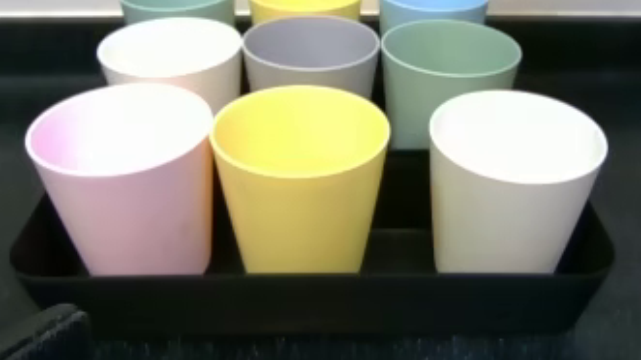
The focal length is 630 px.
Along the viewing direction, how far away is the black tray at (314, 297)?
272 millimeters
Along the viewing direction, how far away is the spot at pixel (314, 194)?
246 millimeters
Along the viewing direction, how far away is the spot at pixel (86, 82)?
505 millimeters
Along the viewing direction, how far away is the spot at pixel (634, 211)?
364 millimeters
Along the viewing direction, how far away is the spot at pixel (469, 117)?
288 millimeters
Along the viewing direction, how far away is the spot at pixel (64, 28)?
489 millimeters
